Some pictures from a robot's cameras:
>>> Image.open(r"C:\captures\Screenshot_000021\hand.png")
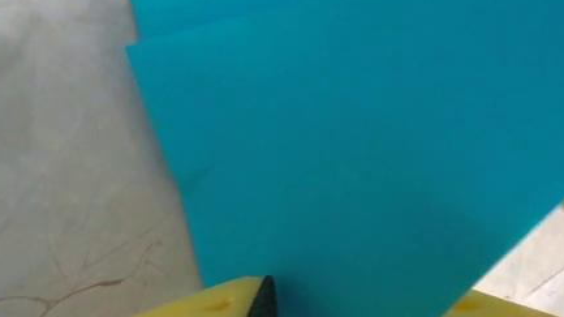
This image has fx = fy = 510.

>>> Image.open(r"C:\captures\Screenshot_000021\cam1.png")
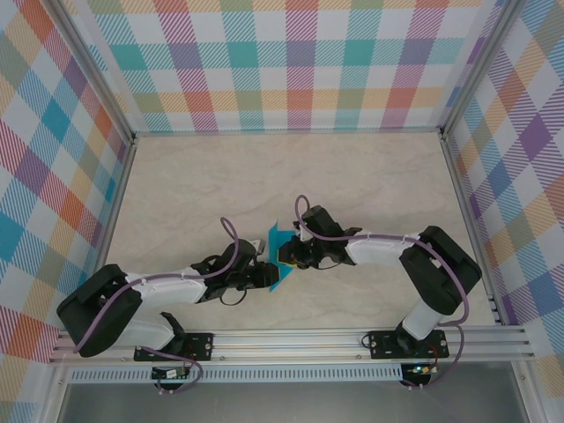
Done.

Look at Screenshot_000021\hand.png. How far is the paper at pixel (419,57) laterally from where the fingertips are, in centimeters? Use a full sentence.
To line the gripper up with the paper at pixel (419,57), it needs to move 1.0 cm right.

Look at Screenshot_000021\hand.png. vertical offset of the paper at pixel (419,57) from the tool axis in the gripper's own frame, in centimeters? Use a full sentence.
In the tool frame, the up-or-down offset from the tool line to the paper at pixel (419,57) is 5.0 cm up.

